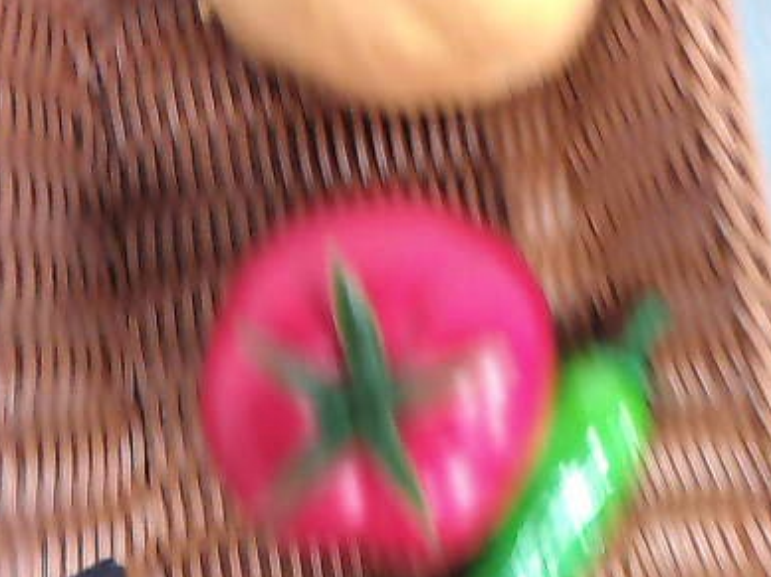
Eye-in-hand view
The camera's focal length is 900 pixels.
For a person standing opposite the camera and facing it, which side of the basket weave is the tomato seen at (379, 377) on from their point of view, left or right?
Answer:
left
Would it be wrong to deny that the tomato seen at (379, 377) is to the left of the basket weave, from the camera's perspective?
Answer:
no
